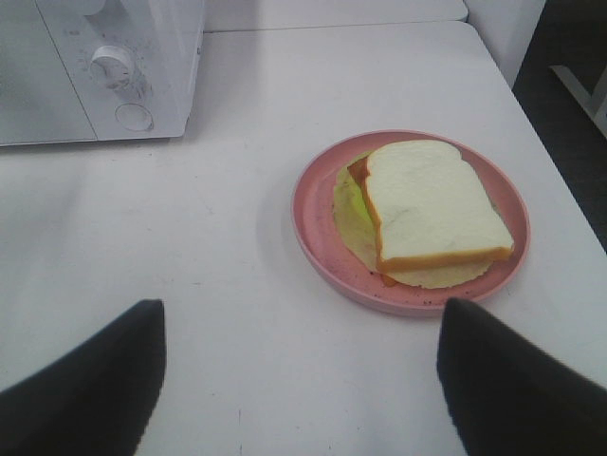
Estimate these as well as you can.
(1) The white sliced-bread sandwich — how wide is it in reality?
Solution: Roughly 104 mm.
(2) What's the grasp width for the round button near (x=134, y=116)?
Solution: Roughly 36 mm.
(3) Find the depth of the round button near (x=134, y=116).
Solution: Roughly 492 mm.
